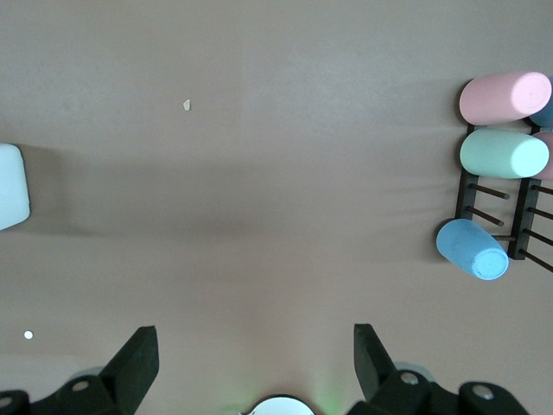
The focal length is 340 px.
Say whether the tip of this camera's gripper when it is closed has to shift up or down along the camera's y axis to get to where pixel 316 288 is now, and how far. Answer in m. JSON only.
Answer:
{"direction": "down", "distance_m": 0.092}

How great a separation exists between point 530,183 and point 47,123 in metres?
0.834

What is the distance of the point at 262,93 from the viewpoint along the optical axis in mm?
553

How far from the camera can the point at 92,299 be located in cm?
66.1

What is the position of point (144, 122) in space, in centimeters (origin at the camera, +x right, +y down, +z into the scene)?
(-23.0, -14.8, 57.1)

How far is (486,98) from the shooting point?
48.0cm

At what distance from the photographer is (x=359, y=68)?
538 millimetres

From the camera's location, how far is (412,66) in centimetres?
53.4

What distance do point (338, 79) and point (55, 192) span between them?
540mm

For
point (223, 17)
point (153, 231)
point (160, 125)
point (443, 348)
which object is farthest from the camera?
point (443, 348)

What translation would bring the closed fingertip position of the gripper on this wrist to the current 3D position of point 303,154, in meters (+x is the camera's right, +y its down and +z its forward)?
(0.054, -0.154, 0.412)

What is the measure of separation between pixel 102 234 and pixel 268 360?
16.13 inches

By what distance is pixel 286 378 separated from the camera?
69.3 cm

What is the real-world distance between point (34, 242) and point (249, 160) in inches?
17.54

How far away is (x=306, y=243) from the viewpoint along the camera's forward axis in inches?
24.28

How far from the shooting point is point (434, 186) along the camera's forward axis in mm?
583

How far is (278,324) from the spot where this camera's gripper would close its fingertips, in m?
0.526

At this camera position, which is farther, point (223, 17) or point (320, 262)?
point (320, 262)

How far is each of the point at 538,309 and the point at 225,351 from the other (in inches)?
24.25

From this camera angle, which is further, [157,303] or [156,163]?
[157,303]

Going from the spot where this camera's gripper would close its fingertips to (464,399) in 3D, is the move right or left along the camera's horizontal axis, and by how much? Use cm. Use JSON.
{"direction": "right", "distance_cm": 6.4}

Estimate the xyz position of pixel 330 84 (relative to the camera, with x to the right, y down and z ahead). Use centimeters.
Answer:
(8.5, -20.4, 54.6)

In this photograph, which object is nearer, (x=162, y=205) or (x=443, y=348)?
(x=162, y=205)

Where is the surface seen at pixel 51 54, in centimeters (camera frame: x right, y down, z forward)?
(-37.5, -25.6, 54.7)

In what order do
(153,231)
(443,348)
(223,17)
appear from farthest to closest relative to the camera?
(443,348), (153,231), (223,17)

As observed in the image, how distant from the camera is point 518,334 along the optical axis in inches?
25.55

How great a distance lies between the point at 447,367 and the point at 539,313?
0.203 metres
